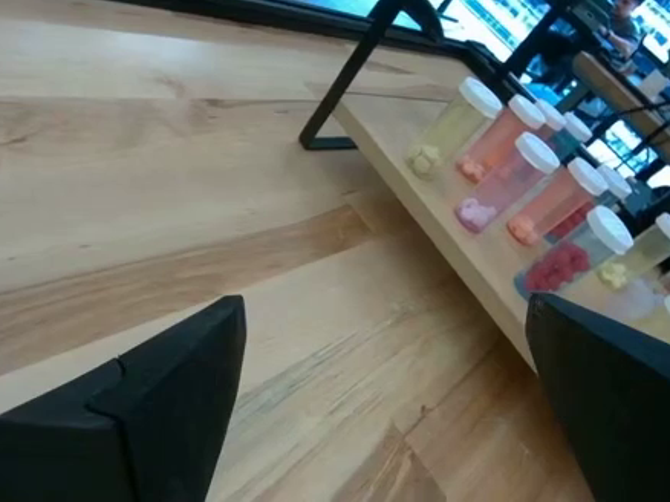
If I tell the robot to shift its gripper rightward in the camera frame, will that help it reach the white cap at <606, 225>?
yes

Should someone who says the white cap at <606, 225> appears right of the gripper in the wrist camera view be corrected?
no

